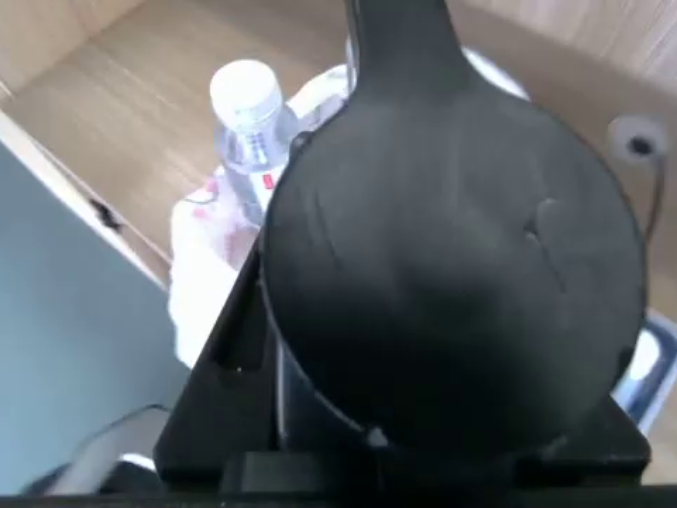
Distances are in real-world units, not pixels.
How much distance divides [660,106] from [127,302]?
112.6cm

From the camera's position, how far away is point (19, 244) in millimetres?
1214

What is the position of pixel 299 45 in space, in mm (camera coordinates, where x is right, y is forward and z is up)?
(-48, 564, 256)

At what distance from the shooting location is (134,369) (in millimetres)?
1079

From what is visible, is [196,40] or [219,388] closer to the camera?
[219,388]

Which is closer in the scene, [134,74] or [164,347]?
[134,74]

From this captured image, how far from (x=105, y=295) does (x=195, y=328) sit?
96.0 cm

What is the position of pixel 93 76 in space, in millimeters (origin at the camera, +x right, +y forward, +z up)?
(-301, 555, 218)

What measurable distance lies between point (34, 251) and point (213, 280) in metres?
1.149

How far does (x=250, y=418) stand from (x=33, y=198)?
1.481 meters

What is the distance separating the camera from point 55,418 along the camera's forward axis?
1.031 m

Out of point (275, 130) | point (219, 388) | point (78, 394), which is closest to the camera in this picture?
point (219, 388)

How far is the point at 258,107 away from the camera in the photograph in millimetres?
267

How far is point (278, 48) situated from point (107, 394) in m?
0.889

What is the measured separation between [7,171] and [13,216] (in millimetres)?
161

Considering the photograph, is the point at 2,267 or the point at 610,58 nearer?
the point at 610,58

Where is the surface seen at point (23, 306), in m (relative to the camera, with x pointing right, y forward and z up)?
(-0.803, 1.144, -0.135)

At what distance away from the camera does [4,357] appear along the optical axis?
1.089 metres

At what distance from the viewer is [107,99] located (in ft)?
1.764

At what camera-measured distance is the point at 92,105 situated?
21.07 inches

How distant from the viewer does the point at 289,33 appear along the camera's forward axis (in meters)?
0.575

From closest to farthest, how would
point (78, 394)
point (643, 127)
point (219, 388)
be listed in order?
point (219, 388) → point (643, 127) → point (78, 394)

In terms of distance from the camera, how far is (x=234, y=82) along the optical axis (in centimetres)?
26.8
